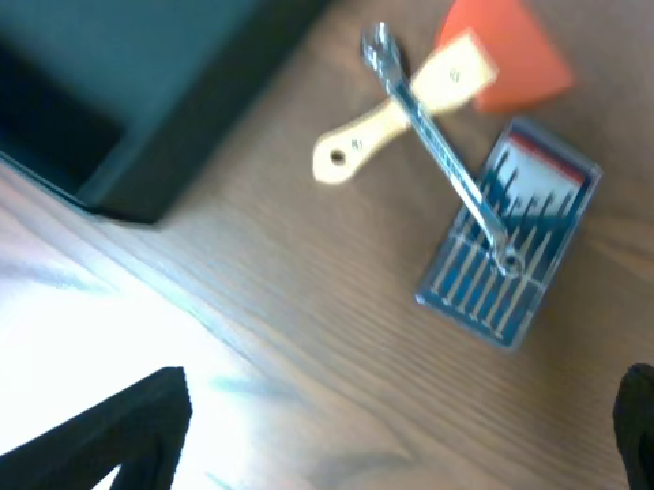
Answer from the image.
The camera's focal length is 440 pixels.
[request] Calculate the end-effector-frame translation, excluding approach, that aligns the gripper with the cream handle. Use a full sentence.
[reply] In the plane perpendicular to the gripper's axis, the tool must move to align with the cream handle by 48mm to the right and 55mm up.
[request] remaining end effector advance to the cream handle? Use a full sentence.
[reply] Along the tool axis, the cream handle sits beyond the tool tip by 217mm.
